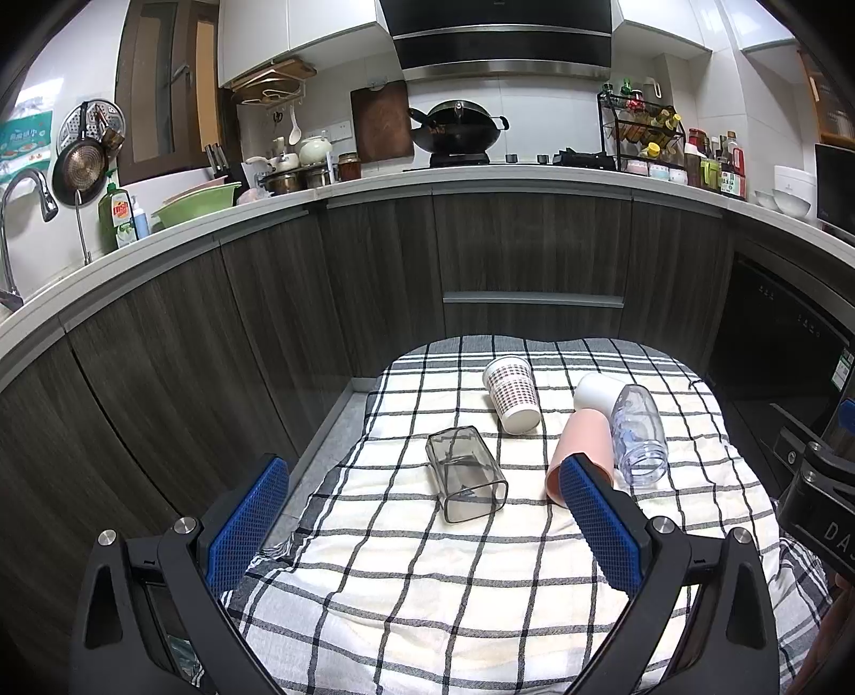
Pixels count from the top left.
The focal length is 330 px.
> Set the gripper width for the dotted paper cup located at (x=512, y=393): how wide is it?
6.2 cm
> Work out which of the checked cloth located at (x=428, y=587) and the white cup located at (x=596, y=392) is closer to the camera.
the checked cloth
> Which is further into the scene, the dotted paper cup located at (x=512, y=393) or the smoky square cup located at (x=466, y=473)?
the dotted paper cup
